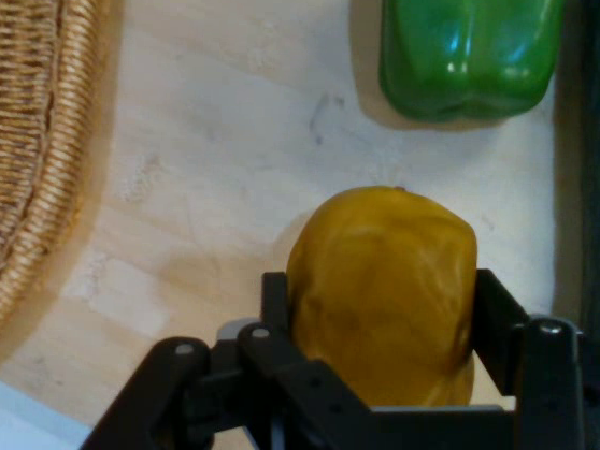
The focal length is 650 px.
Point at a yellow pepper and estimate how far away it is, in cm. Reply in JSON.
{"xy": [386, 294], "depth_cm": 16.2}
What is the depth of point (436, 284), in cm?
16.1
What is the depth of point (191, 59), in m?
0.28
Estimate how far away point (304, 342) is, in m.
0.17
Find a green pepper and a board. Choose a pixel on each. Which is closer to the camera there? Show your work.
Green pepper: pixel (470, 19), depth ≈ 20.5 cm
Board: pixel (225, 149), depth ≈ 27.1 cm
Compare the depths: 20.5 < 27.1
Answer: green pepper
